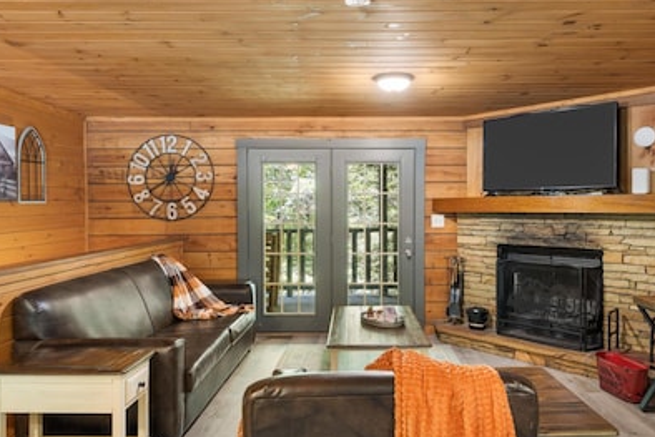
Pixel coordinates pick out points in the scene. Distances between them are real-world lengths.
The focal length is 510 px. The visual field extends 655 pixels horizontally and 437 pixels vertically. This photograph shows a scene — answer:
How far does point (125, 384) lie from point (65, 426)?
0.65 meters

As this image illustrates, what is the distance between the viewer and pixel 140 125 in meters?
5.32

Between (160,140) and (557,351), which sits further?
(160,140)

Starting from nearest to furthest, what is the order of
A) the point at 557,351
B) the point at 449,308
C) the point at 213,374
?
the point at 213,374 → the point at 557,351 → the point at 449,308

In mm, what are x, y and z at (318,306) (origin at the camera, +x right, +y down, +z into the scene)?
(-80, 905, 5280)

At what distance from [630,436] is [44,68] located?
4357mm

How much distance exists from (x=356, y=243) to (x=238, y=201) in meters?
1.27

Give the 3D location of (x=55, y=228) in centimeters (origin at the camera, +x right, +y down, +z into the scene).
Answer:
(-246, 9, 487)

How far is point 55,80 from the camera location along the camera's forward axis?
3.88 m

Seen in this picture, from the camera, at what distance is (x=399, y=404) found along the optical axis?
135 centimetres

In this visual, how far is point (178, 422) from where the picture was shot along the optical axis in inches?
112

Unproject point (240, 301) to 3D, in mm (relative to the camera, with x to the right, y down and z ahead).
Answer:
(-771, 749, 4680)

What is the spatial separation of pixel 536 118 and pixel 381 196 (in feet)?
5.44

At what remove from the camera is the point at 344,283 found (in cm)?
522

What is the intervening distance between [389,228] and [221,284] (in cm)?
173

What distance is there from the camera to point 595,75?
3.48m

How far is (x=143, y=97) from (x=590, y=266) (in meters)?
3.98

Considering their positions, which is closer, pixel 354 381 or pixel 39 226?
pixel 354 381

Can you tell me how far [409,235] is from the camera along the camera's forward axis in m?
5.16

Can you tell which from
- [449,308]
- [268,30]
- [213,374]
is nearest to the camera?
[268,30]

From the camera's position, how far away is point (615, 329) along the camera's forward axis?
395cm

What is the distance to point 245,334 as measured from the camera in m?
4.40

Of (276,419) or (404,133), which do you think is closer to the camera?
(276,419)
